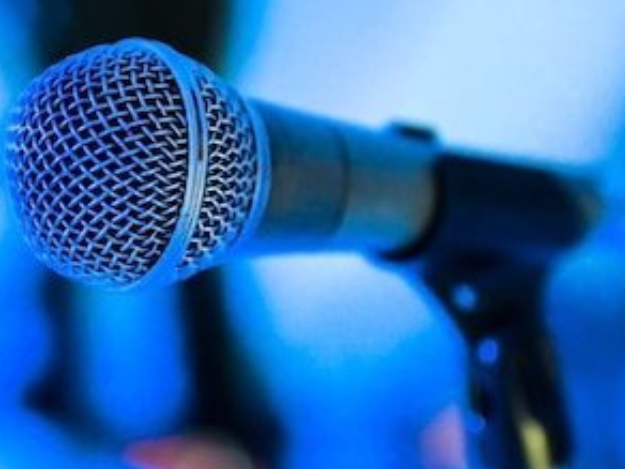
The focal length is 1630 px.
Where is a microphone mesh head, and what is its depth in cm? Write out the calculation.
Pixel: (133, 165)
Opposite edges: (7, 159), (262, 170)
Apparent size = √((262 - 7)² + (170 - 159)²) = 255 px
Actual size ≈ 5.2 cm
Depth = focal length · actual size / apparent size = 1630 · 5.2 / 255 = 33.2 cm
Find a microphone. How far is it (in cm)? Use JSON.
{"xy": [257, 180], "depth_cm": 34.2}
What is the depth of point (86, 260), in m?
0.332
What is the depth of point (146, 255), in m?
0.334
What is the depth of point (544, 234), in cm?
41.7
